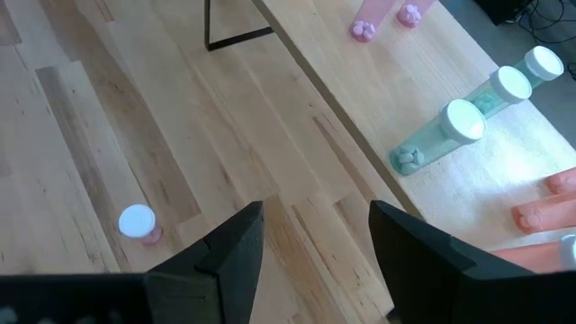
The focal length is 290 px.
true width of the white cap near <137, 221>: 0.027m
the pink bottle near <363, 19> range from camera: 0.260m
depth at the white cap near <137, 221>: 0.231m
